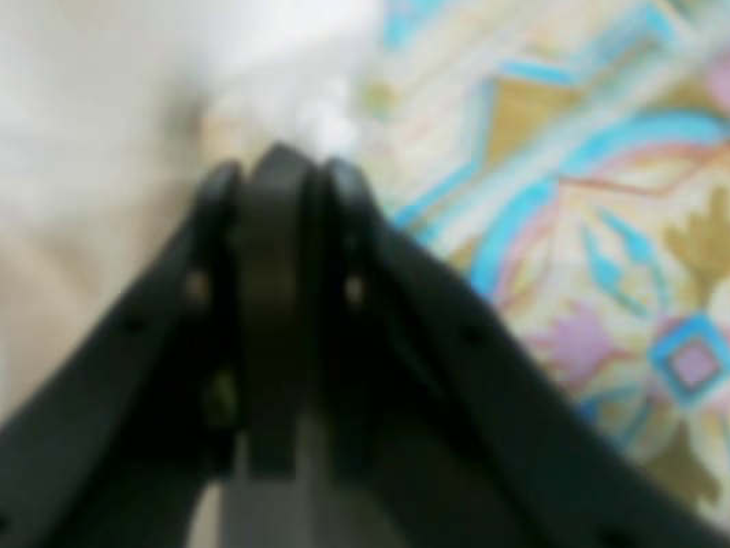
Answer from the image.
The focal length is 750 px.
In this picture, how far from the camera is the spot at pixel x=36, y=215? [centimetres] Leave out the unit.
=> 13.4
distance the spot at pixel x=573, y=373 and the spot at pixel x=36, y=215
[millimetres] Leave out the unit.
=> 102
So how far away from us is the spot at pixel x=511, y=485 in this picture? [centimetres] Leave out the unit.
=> 6.4
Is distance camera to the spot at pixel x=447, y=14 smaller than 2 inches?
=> nope
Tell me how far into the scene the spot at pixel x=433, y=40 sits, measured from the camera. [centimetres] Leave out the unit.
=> 13.6
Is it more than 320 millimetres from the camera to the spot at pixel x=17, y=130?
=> nope
